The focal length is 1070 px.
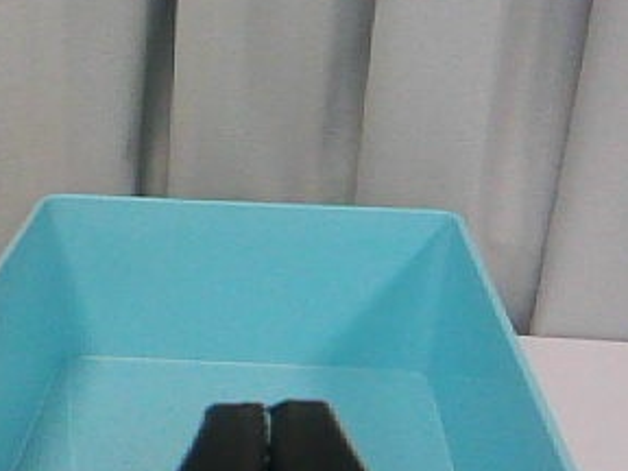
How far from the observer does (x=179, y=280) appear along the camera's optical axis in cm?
61.5

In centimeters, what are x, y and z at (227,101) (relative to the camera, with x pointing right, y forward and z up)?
(-4.9, 61.1, 7.7)

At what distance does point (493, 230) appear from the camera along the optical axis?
2.218ft

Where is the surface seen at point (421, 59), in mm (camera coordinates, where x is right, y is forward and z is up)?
(60, 604, 98)

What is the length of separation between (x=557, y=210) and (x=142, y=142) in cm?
25.5

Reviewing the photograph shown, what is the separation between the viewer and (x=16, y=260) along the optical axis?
524 millimetres

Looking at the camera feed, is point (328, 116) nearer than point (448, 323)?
No

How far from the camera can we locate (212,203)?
1.970ft

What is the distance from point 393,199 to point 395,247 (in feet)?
0.14

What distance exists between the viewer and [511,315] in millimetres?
708

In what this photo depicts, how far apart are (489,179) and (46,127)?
26.5 cm

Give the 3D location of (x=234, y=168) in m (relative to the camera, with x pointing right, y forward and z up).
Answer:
(-0.047, 0.632, 0.039)

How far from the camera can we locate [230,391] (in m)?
0.61

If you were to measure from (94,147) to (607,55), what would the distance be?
0.969ft

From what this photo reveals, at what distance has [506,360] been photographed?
0.47 m

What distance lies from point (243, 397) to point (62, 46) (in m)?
0.22

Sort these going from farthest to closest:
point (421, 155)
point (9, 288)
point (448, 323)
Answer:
1. point (421, 155)
2. point (448, 323)
3. point (9, 288)

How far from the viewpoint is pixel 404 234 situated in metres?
0.61

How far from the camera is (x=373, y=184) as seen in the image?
640 millimetres

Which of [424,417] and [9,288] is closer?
[9,288]

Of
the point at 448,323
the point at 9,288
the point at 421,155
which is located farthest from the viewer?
the point at 421,155

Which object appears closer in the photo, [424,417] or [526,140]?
[424,417]

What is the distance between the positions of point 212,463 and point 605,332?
2.077ft
